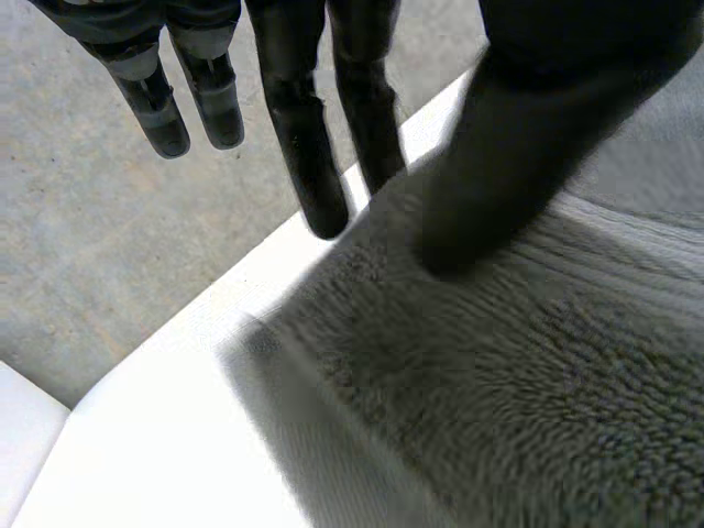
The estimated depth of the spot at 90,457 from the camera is 35.4 centimetres.
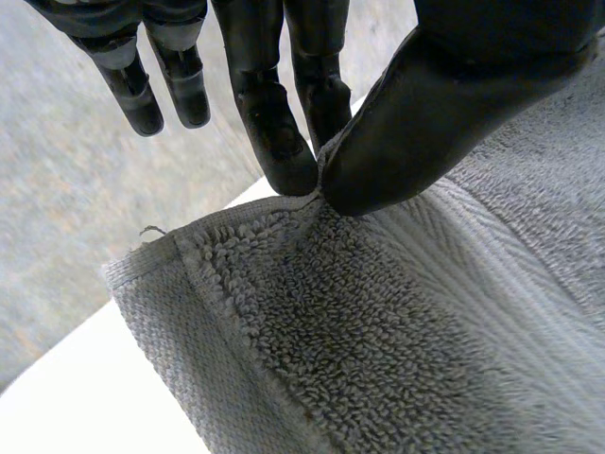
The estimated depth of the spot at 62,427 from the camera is 39.0 centimetres.
